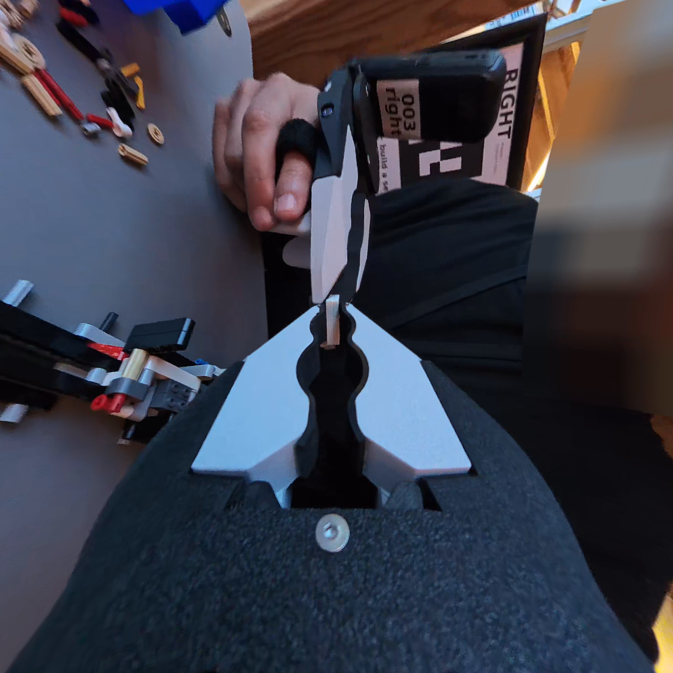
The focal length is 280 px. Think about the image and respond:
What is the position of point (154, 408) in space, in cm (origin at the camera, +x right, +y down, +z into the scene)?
(-10.1, 4.0, 15.6)

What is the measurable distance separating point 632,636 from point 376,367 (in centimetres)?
36.2

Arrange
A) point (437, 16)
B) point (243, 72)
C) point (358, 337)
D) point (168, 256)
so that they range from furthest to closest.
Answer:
point (437, 16) > point (243, 72) > point (168, 256) > point (358, 337)

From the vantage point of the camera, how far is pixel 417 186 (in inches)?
18.41

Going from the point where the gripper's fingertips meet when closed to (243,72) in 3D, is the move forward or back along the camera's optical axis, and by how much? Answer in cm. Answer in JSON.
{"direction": "forward", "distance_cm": 22.3}

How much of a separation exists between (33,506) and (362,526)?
17.8 centimetres

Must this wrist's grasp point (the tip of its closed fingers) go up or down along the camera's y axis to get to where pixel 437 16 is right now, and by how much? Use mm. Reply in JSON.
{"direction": "up", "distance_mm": 599}

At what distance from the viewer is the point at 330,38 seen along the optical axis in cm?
56.0

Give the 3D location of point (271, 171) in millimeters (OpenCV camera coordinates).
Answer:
(-38, -96, 164)

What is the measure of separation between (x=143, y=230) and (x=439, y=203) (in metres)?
0.402

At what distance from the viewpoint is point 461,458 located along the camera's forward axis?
0.066 metres

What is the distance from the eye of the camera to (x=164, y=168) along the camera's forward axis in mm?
233

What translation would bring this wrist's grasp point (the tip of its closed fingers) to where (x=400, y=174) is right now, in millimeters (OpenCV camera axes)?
(128, -309, 410)

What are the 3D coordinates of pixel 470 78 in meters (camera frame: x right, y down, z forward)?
(0.077, -0.149, 0.163)

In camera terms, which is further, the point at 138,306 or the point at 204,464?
the point at 138,306

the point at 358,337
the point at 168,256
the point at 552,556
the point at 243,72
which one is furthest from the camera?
the point at 243,72

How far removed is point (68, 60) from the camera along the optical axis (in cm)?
17.3

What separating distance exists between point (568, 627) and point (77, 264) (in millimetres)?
237

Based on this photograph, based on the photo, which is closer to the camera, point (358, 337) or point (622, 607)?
point (358, 337)

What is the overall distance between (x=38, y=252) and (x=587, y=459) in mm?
452

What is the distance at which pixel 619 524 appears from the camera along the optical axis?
0.257m

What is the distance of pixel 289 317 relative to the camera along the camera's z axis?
1.260 feet

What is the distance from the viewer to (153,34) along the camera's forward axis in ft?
0.781

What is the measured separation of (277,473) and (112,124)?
0.836 ft

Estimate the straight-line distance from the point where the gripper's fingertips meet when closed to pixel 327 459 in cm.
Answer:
25.2

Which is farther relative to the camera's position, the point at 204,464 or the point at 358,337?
the point at 358,337

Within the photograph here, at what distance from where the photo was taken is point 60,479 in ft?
0.478
